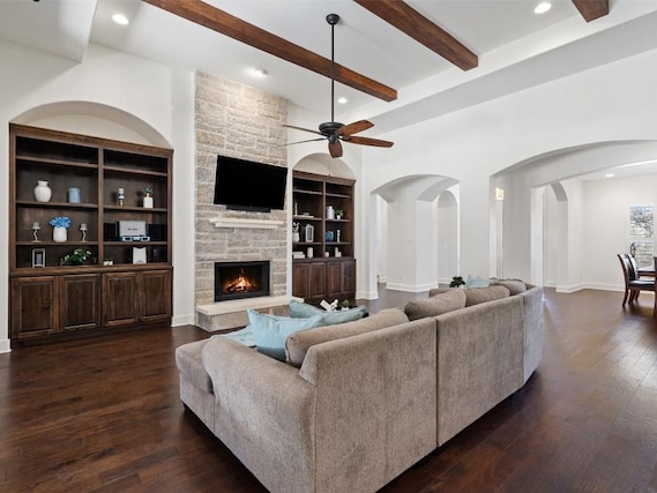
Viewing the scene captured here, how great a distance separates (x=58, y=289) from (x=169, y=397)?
8.67ft

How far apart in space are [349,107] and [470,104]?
213cm

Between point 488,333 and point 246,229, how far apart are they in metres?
4.29

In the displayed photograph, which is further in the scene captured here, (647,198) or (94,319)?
(647,198)

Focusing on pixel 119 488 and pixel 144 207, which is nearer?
pixel 119 488

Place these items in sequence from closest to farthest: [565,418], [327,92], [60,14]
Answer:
[565,418] → [60,14] → [327,92]

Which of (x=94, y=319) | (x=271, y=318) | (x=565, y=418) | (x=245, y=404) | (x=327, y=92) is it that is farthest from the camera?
(x=327, y=92)

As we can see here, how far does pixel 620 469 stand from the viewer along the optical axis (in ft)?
6.46

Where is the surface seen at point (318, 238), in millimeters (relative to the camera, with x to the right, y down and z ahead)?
(-213, -170, 7648)

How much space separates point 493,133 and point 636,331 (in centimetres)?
344

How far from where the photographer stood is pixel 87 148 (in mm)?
5037

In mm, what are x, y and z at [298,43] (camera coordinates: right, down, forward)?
(-366, -2501, 4456)

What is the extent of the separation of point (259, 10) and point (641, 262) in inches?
397

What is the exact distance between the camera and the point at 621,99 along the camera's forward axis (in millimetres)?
4292

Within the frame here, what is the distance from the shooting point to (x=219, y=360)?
6.61 ft

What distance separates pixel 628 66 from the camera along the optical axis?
4244mm

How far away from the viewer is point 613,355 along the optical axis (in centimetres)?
387

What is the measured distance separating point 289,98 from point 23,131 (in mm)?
3693

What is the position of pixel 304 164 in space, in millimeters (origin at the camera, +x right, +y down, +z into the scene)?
(-503, -1721, 7601)

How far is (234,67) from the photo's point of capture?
5.20 meters

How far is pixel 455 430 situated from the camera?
224cm

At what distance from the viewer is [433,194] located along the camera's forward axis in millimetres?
8907

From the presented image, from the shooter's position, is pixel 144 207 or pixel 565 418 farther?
pixel 144 207
